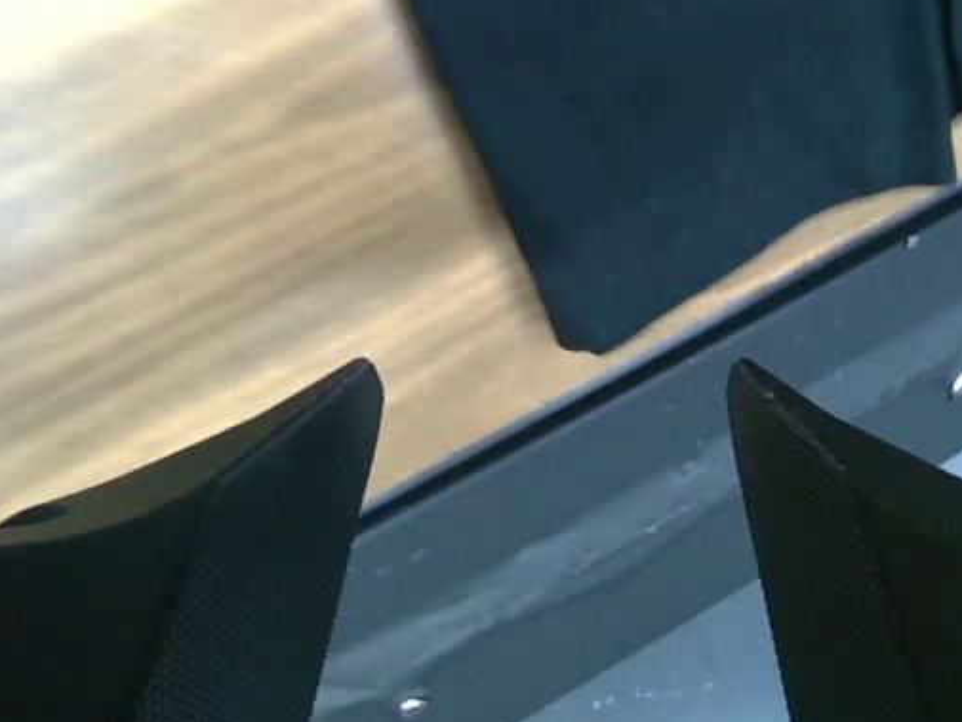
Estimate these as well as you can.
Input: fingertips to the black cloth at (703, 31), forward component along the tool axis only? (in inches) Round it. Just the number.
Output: 4
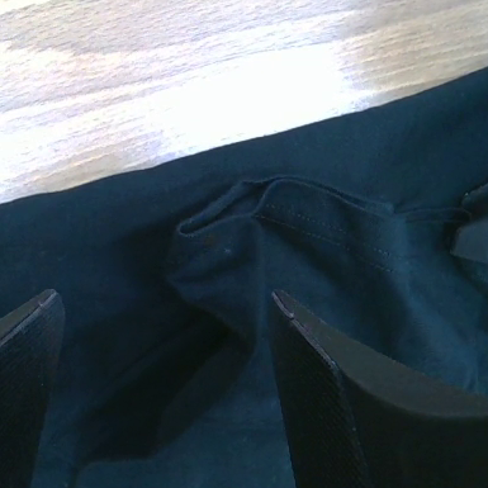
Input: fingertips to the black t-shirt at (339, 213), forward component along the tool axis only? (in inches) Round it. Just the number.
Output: 2
